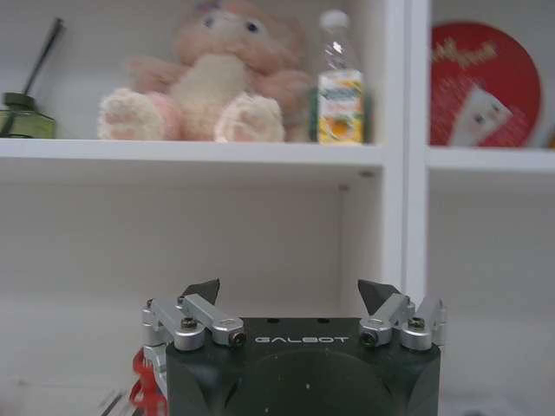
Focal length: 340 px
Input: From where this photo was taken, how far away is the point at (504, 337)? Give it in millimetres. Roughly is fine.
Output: The point at (504, 337) sits about 400 millimetres away.
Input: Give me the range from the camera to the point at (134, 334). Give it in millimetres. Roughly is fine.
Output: 408 millimetres, roughly.
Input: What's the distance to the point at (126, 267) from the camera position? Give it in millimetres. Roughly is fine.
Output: Roughly 412 millimetres.
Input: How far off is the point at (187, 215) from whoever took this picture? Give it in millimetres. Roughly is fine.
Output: Depth: 412 millimetres.
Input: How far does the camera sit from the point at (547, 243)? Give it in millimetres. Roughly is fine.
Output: That's 401 millimetres.
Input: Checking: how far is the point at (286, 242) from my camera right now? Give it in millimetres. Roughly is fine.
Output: It's 406 millimetres away.
